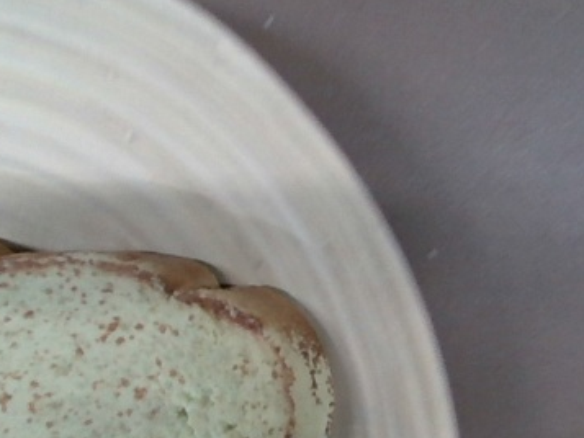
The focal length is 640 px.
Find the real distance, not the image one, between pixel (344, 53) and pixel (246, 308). 8.6 cm
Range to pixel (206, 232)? 16.5 cm
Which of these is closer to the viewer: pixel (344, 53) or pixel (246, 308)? pixel (246, 308)
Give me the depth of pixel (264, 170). 15.8 cm
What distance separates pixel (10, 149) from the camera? 17.7 cm
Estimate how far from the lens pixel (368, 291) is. 15.4 cm
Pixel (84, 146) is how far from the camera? 17.2 cm
